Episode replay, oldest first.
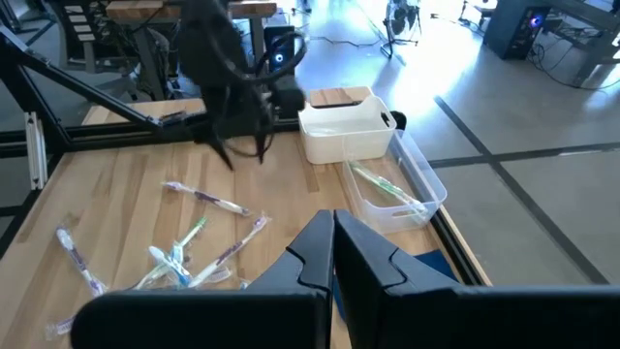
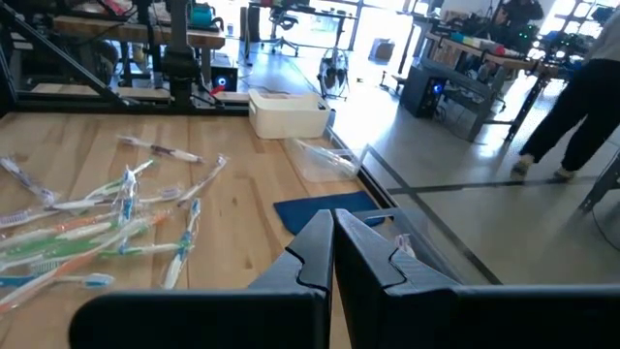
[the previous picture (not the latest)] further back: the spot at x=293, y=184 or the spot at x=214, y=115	The spot at x=293, y=184
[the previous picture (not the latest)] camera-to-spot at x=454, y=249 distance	51.6 centimetres
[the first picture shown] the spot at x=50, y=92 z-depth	71.9 centimetres
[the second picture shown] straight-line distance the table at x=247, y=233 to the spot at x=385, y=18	495.8 centimetres
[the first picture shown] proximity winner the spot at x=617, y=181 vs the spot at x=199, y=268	The spot at x=199, y=268
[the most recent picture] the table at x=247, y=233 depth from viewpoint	50.2 centimetres
